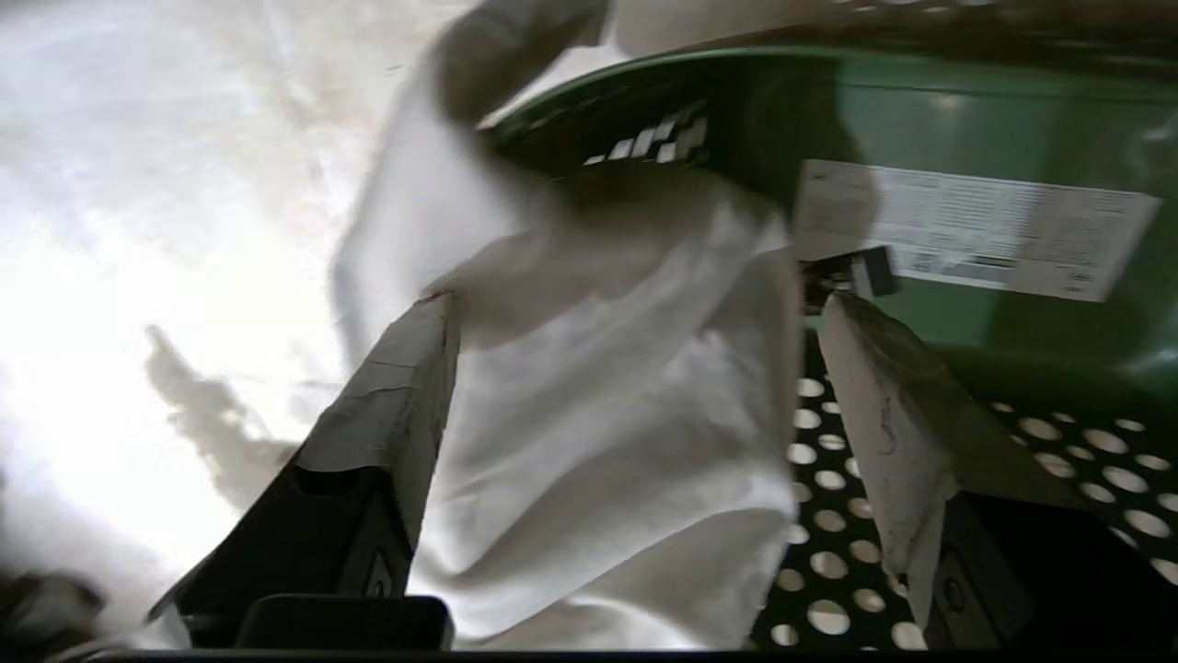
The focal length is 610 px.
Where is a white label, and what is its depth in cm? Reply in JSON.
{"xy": [967, 231], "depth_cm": 38.6}
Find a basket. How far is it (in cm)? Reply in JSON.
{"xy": [1003, 109], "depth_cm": 34.4}
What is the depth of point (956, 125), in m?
0.355
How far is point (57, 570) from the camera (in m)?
1.291
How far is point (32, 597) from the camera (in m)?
1.268
